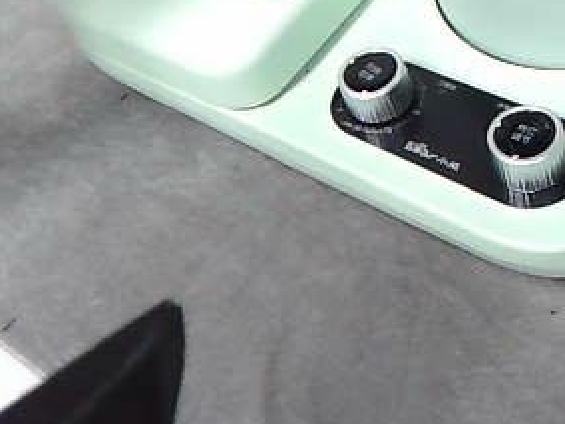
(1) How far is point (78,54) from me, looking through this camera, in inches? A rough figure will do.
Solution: 24
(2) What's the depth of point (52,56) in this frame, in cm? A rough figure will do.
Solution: 62
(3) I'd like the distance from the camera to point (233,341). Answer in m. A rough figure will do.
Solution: 0.45
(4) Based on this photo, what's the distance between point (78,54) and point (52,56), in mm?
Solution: 21
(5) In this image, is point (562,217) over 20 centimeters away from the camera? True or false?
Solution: true
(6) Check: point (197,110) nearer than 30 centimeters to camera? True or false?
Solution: false
